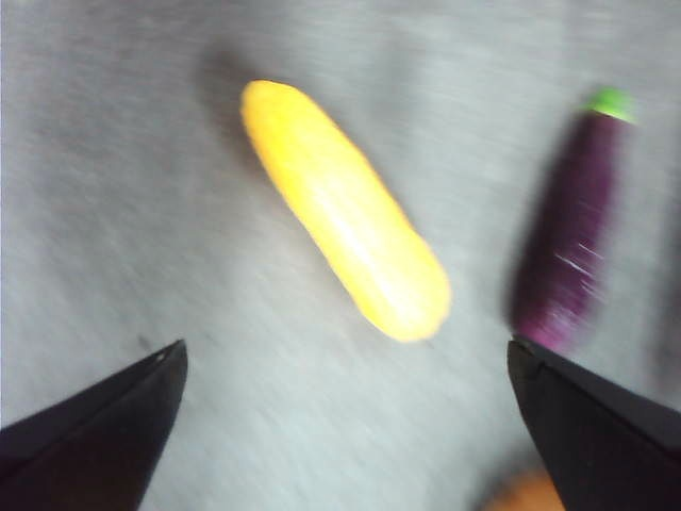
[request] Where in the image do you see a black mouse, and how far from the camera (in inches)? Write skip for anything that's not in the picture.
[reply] skip
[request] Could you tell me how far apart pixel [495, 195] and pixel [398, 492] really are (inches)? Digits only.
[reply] 7.1
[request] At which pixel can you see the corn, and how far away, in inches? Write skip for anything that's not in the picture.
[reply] [343, 210], 8.2 inches
